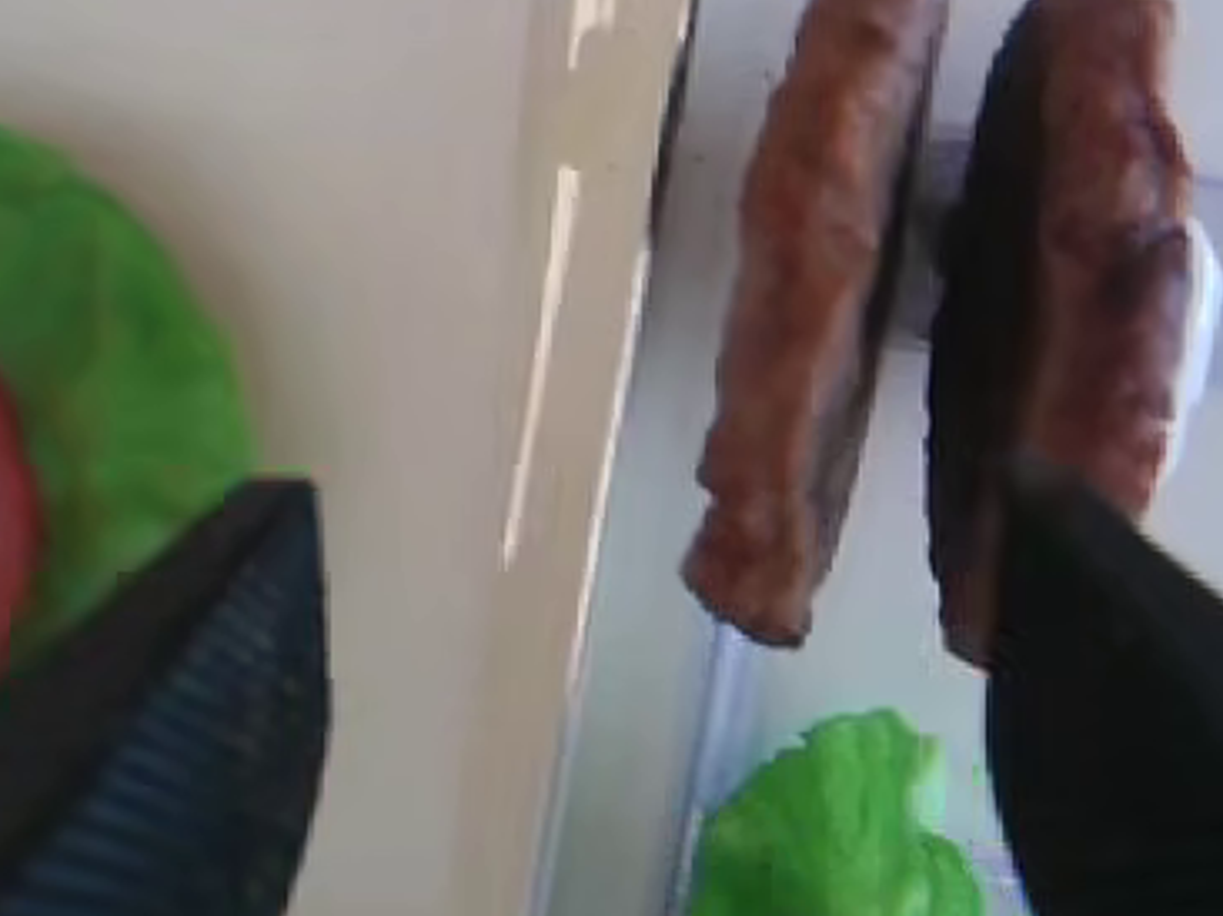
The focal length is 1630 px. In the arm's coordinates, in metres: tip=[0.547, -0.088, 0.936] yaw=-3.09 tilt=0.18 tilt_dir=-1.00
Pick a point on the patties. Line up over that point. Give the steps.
Patties: pixel (810, 289)
Spot straight below the gripper: (703, 356)
Offset right in the image ~ 0.011 m
Offset up in the image ~ 0.008 m
Image right, in the arm's axes = (cos(yaw), sin(yaw)) = (cos(-3.09), sin(-3.09)) = (-0.999, -0.052)
Image up, in the arm's axes = (-sin(yaw), cos(yaw)) = (0.052, -0.999)
Move = offset right * image right + offset up * image up = 0.011 * (-0.999, -0.052) + 0.008 * (0.052, -0.999) = (-0.011, -0.009) m
Goal = tip + move = (0.547, -0.088) + (-0.011, -0.009) = (0.536, -0.097) m
Length of the move = sqrt((-0.011)**2 + (-0.009)**2) = 0.014 m
Already lined up (within 0.02 m)? 0.014 < 0.02, so yes
